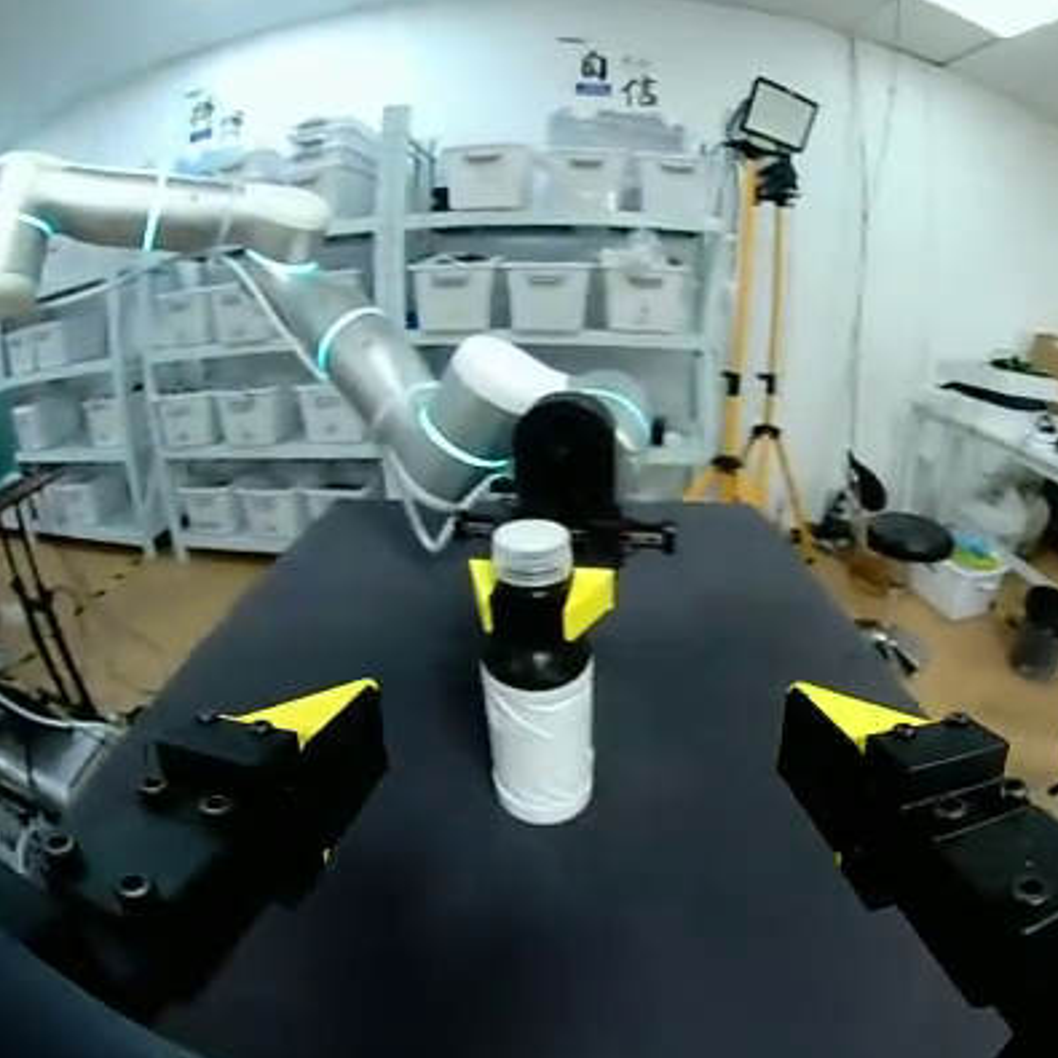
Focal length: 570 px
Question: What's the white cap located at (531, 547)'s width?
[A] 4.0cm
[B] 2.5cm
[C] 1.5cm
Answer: [A]

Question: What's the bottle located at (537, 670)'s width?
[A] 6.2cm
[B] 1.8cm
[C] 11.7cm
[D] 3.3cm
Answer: [A]

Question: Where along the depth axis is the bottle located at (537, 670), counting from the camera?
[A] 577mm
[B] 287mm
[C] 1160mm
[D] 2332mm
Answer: [B]

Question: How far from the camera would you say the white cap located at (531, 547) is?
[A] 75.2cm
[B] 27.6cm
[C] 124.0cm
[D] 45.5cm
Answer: [B]

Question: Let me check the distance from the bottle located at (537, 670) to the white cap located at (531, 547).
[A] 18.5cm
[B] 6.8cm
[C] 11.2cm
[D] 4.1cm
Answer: [B]

